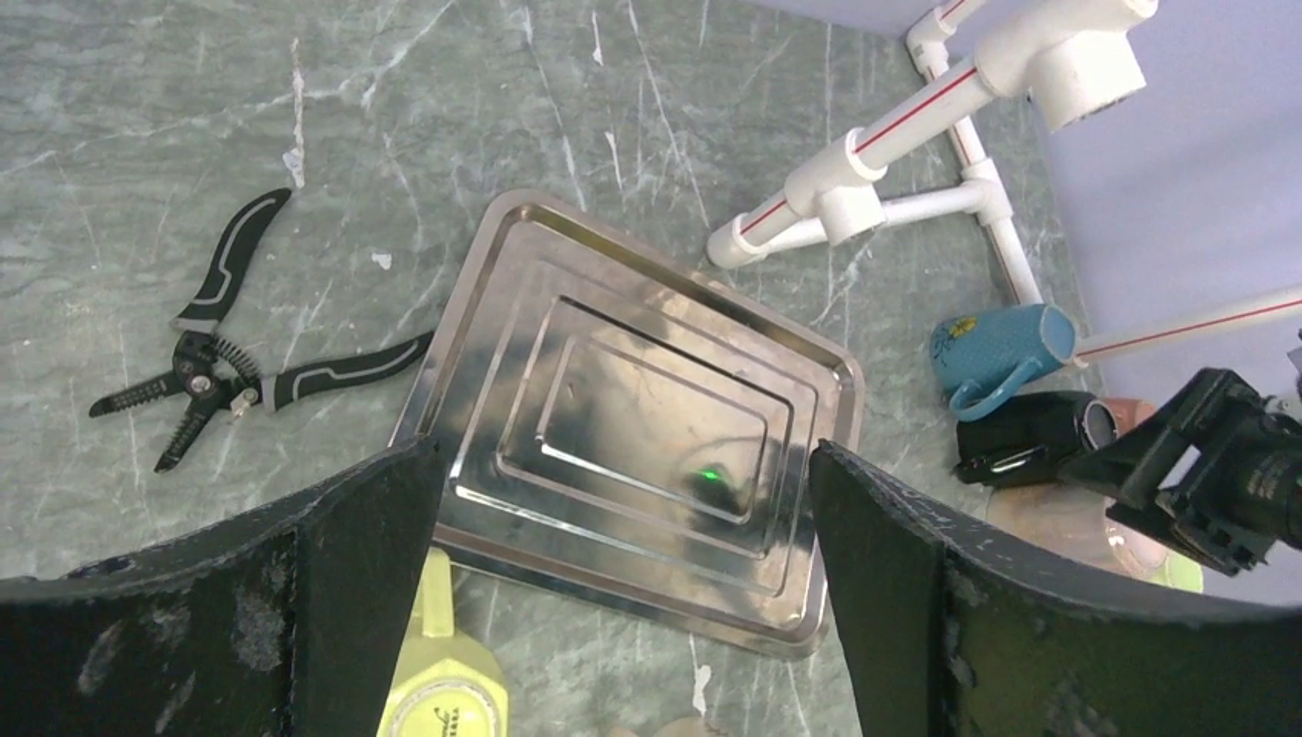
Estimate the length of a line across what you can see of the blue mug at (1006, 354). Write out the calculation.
True size: about 7.5 cm
Edges: (989, 312), (1020, 387)
Apparent size = sqrt((1020 - 989)^2 + (387 - 312)^2) = 81 px
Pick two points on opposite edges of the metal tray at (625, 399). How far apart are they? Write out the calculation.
True size: about 25.7 cm
Edges: (582, 597), (712, 281)
Apparent size = sqrt((712 - 582)^2 + (597 - 281)^2) = 342 px
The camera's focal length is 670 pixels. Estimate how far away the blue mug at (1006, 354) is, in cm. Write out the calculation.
Depth = focal length * true size / apparent size = 670 * 7.5 / 81 = 62.0 cm
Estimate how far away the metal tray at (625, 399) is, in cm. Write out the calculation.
Depth = focal length * true size / apparent size = 670 * 25.7 / 342 = 50.3 cm
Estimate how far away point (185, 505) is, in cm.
35.0
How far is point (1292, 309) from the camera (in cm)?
52.4
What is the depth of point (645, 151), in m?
0.540
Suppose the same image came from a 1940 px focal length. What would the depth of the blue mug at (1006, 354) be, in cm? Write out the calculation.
Depth = focal length * true size / apparent size = 1940 * 7.5 / 81 = 179.6 cm
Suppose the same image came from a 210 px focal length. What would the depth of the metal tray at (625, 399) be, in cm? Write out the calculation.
Depth = focal length * true size / apparent size = 210 * 25.7 / 342 = 15.8 cm
